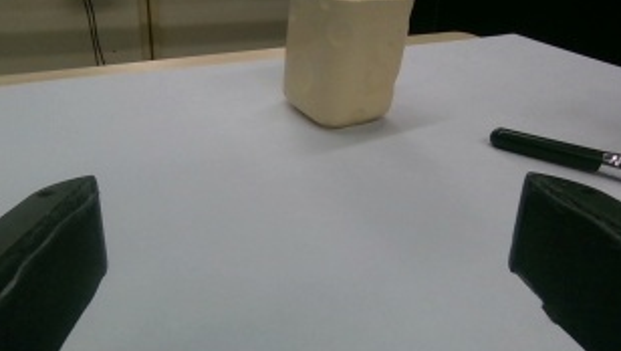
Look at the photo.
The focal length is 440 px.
Depth of the spot at [309, 128] from the viewer (inches)? around 14.8 inches
Would you say the spot at [371, 271] sits under 20 inches away from the camera? yes
which is nearer, the spot at [547, 25] or the spot at [267, 11] the spot at [547, 25]
How much distance separates the camera from the spot at [140, 29] (inches)? around 55.9 inches
Which of these two is further from the camera: the spot at [27, 265], the spot at [337, 279]? the spot at [337, 279]
The spot at [309, 128] from the spot at [371, 271], distance (inches)? around 6.6 inches
